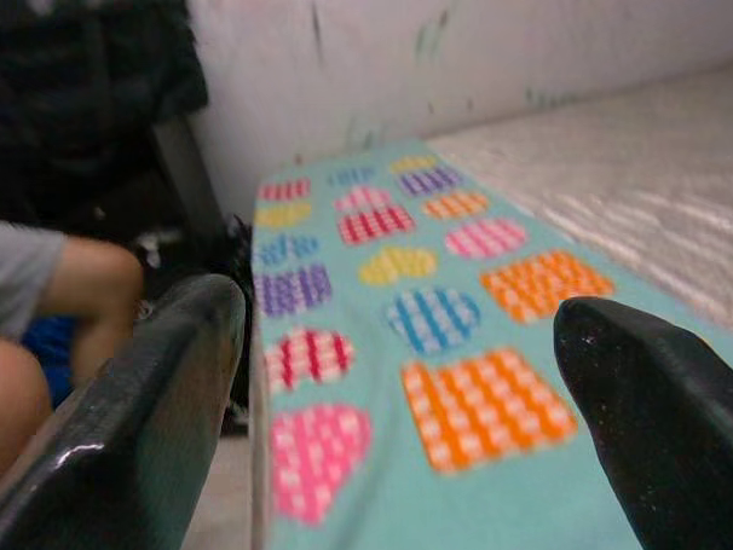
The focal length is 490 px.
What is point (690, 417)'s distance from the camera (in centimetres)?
6.4

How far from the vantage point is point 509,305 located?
0.601 metres

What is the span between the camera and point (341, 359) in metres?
0.572

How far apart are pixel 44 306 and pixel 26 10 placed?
75.3cm

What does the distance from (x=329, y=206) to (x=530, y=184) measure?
1.322 ft

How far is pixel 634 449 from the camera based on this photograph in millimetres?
77

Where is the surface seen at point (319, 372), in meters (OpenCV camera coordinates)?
(-0.053, 0.112, 0.559)

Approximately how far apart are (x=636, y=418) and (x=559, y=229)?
2.390ft

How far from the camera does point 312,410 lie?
50.5cm

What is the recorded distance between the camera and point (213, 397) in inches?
3.35

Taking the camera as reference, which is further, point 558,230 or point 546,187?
point 546,187

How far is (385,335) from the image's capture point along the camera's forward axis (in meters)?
0.599

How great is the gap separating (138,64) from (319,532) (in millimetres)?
880

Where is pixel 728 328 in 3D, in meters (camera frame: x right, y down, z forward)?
(0.365, 0.054, 0.489)

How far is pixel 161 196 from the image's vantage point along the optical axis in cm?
102.3

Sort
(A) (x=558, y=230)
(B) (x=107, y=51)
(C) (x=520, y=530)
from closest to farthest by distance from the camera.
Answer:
(C) (x=520, y=530) → (A) (x=558, y=230) → (B) (x=107, y=51)

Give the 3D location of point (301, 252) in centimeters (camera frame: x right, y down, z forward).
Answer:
(-11.3, -3.9, 85.7)

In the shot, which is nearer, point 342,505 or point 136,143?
point 342,505

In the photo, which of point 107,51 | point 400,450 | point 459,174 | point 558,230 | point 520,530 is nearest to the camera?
point 520,530

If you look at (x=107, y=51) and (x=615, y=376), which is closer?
(x=615, y=376)

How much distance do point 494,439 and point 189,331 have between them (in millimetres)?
399

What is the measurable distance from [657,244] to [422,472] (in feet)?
1.552

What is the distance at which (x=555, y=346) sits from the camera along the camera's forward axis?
0.105m
